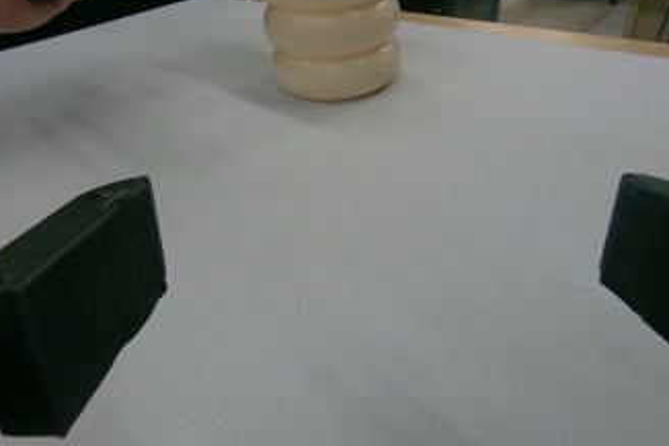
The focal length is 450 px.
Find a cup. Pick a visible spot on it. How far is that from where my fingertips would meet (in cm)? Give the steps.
Where the fingertips would meet: pixel (385, 233), depth: about 11.2 cm
Cup: pixel (331, 23), depth: about 29.8 cm
Forward = object depth - fingertip depth = 29.8 - 11.2 = 18.6 cm
Right of the fingertips: about -2.1 cm
Down from the fingertips: about -12.7 cm
Total distance = sqrt(forward^2 + right^2 + down^2) = sqrt(18.6^2 + (-2.1)^2 + (-12.7)^2) = 22.6 cm
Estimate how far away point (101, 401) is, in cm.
15.3
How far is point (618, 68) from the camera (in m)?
0.340
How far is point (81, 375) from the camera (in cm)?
6.7
